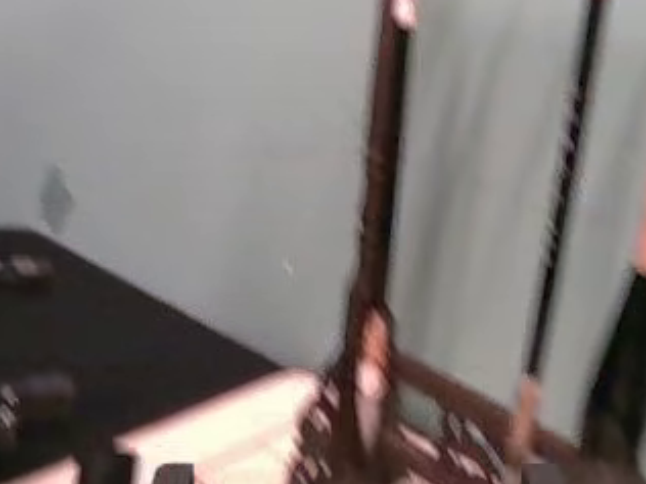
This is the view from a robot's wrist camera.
[INFO] true distance the spot at pixel (50, 5) to the spot at pixel (158, 260) (m): 0.305
[INFO] depth at the spot at pixel (354, 201) (m): 0.582
[INFO] the spot at pixel (203, 305) observed depth (m): 0.731
[INFO] the spot at pixel (567, 366) observed depth (m): 0.479
[INFO] the spot at pixel (50, 5) distance from viewpoint (m): 0.842
[INFO] 3D distance between the spot at pixel (354, 201) and the spot at pixel (203, 305) (m): 0.217
[INFO] the spot at pixel (158, 260) depth value (m): 0.773
[INFO] viewer distance to the spot at pixel (178, 223) (m): 0.742
